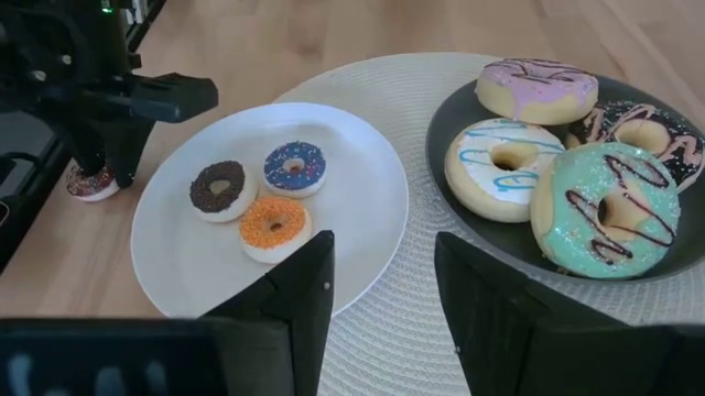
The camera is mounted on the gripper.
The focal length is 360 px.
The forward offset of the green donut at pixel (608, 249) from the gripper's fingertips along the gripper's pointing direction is 8 cm.
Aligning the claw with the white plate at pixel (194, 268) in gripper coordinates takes 11 cm to the left and 7 cm down.
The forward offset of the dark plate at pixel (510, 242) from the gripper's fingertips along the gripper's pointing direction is 10 cm.
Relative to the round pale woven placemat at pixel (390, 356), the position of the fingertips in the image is higher.
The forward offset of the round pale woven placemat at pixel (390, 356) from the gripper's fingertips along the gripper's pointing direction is 6 cm.
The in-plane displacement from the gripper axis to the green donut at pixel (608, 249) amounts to 13 cm to the right and 4 cm down.
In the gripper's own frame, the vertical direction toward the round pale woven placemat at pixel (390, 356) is down.
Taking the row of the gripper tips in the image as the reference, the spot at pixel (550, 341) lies below it.
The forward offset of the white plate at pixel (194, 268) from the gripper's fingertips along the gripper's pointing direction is 11 cm.
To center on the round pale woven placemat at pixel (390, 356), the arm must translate right.
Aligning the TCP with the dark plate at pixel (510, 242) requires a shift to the right.
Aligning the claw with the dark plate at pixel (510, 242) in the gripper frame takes 9 cm to the right and 5 cm down.
